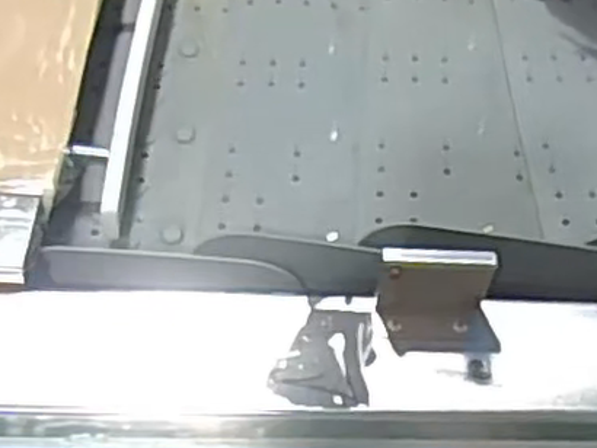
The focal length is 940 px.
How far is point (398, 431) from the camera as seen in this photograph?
60.3 cm

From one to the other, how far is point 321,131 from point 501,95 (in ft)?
0.499

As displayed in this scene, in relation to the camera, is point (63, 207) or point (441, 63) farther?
point (441, 63)

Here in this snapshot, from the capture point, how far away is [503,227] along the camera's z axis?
67.3 cm

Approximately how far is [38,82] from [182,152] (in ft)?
0.388

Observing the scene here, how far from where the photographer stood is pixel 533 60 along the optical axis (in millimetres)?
775

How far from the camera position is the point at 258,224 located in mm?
684

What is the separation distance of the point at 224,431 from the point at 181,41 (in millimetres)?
360

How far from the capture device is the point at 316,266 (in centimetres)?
63.1

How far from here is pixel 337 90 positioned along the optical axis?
76.4 centimetres

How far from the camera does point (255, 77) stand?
77.6cm

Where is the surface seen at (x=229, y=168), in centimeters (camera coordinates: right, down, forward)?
(-5.2, -4.3, 71.8)

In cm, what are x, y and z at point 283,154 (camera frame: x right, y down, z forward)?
(-1.1, -5.4, 72.6)

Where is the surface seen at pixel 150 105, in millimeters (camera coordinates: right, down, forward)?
(-118, -96, 759)

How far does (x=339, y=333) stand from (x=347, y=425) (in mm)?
71

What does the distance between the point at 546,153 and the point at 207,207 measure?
0.263m

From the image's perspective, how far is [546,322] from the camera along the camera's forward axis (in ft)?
1.905

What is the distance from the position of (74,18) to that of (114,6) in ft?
0.358

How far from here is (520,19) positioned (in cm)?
80.3
